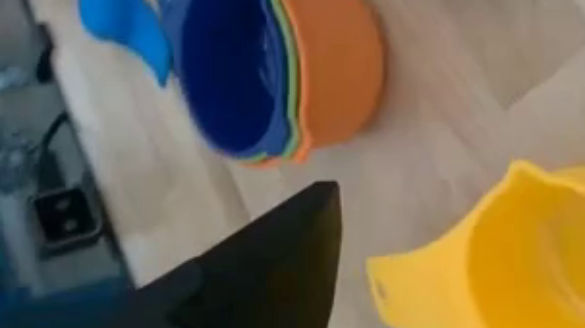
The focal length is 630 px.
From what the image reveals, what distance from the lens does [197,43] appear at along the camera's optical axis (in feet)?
0.934

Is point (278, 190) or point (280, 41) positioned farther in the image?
point (278, 190)

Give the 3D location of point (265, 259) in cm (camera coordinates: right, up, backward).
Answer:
(-0.3, -1.1, -7.8)

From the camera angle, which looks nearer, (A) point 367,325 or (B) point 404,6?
(B) point 404,6

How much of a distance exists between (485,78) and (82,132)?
0.409 m

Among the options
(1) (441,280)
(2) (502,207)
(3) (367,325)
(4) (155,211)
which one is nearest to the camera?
(2) (502,207)

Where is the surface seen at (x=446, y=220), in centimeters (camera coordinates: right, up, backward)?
(6.5, -2.4, -26.0)

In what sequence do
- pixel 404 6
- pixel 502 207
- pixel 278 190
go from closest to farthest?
pixel 502 207, pixel 404 6, pixel 278 190

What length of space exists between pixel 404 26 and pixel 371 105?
0.037 meters

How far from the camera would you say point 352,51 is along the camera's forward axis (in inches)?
9.76

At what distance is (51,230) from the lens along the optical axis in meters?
0.524

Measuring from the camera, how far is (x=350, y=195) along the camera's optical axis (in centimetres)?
30.5

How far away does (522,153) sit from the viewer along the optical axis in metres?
0.223

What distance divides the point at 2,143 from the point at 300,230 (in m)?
3.590

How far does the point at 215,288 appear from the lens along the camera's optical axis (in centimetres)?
7.2

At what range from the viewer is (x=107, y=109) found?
51.2 cm

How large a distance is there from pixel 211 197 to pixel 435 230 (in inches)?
7.19

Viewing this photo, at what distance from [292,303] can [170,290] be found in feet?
0.058

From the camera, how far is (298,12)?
0.758 ft

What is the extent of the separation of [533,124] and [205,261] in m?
0.171

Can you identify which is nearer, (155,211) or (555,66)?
(555,66)

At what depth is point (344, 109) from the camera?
0.829 ft

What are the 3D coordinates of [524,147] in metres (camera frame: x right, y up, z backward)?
(0.086, 0.006, -0.222)
